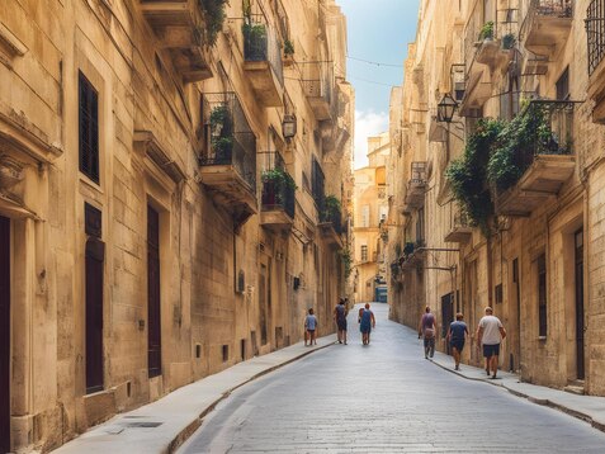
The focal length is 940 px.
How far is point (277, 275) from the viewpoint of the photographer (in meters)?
32.1

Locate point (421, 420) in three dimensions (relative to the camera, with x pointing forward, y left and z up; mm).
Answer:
(11467, -1463, -2373)

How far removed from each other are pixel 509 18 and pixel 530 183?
19.6 ft

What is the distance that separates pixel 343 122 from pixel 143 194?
1966 inches

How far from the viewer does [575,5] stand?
16338 mm

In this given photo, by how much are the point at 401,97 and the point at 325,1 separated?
19.1 meters

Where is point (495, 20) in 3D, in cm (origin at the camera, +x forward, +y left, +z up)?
(2357, -487, 521)

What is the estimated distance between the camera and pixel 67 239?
380 inches

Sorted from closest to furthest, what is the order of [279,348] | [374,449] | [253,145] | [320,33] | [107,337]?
[374,449]
[107,337]
[253,145]
[279,348]
[320,33]

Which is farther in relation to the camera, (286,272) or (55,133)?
(286,272)

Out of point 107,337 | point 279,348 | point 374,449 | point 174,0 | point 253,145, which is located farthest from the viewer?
point 279,348

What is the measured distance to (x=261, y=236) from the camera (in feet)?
93.9

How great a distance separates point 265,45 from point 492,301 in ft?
30.3

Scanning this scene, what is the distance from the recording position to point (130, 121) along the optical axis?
42.3 feet

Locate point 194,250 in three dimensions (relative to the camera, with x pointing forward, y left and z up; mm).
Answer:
(17916, 2053, -447)

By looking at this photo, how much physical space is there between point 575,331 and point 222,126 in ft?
27.0

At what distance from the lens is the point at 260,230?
2842cm

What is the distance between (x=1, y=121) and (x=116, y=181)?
4.50 metres

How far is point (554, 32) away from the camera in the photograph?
55.6ft

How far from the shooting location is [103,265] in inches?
442

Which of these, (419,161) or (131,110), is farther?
(419,161)

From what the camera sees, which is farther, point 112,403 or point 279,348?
point 279,348

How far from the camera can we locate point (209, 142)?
63.9 ft
